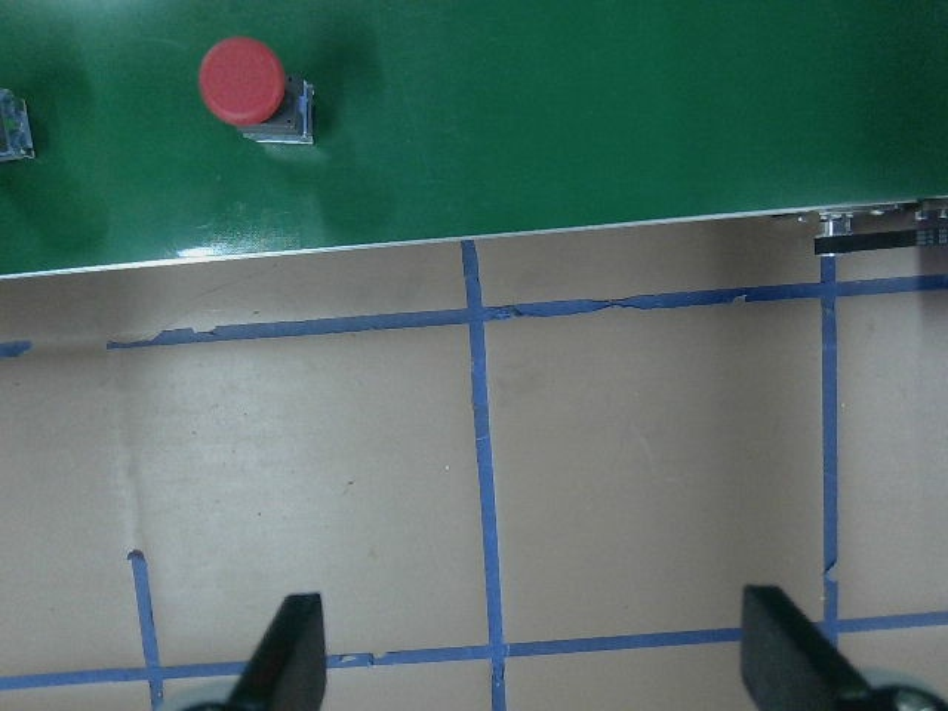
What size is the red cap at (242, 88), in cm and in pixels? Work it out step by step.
Real span ≈ 3.8 cm
Opposite edges: (242, 37), (242, 125)
Apparent span = 125 − 37 = 88 px
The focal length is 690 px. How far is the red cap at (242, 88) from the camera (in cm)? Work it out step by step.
Distance from the camera = focal length × real span / apparent span = 690 × 3.8 / 88 = 29.8 cm
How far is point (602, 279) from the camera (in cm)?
45.9
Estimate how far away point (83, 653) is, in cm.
48.5
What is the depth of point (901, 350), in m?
0.465
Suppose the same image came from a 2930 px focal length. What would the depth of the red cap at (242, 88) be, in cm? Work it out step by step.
Distance from the camera = focal length × real span / apparent span = 2930 × 3.8 / 88 = 126.5 cm
